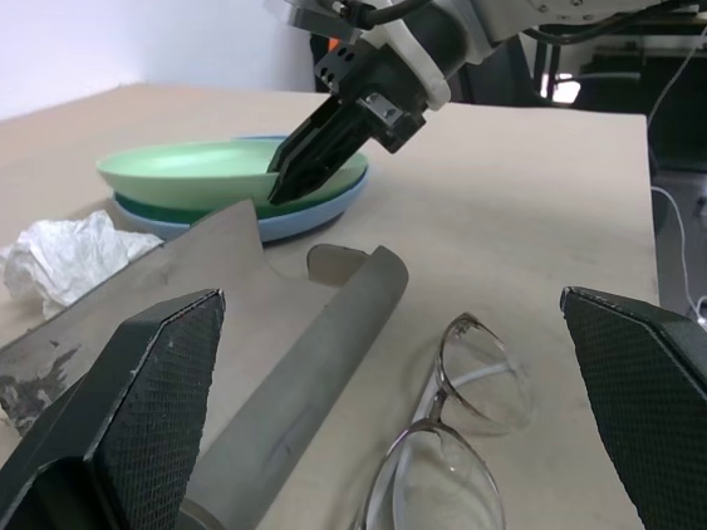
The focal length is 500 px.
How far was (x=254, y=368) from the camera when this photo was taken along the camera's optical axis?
0.219m

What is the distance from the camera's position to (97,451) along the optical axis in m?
0.056

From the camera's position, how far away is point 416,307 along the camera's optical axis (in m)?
0.263

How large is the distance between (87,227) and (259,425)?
12.9 cm

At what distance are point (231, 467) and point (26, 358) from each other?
70mm

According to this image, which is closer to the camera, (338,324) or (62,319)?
(62,319)

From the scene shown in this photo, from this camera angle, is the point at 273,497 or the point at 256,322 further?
the point at 256,322

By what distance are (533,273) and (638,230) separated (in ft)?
0.334

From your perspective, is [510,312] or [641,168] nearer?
[510,312]

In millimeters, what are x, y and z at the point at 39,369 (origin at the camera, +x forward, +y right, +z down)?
(149, -96, 32)

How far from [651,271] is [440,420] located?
17.6cm

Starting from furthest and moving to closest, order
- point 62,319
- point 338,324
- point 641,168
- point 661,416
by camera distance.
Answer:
point 641,168
point 338,324
point 62,319
point 661,416

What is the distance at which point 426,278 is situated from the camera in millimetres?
287

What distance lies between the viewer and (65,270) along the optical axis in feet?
0.691

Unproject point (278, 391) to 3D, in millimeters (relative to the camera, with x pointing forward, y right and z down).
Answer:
(180, -27, 46)

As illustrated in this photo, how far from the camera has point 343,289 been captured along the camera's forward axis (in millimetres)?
232

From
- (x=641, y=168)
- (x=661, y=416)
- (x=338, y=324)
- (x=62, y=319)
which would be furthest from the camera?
(x=641, y=168)

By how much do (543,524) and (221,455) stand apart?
107 millimetres

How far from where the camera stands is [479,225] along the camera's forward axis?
348 millimetres

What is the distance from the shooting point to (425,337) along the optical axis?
24.3 centimetres

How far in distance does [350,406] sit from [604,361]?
0.137 metres

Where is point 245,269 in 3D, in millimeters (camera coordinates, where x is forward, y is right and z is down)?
(262, -57, 2)

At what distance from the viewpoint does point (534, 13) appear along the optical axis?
0.252 meters
